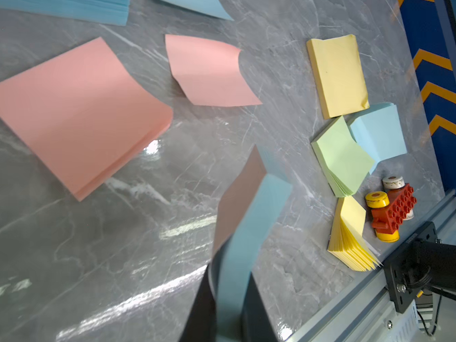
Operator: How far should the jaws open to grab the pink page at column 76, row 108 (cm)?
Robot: Maybe 7.7 centimeters.
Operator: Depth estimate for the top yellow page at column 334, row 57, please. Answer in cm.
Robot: I'd estimate 32.2 centimeters.
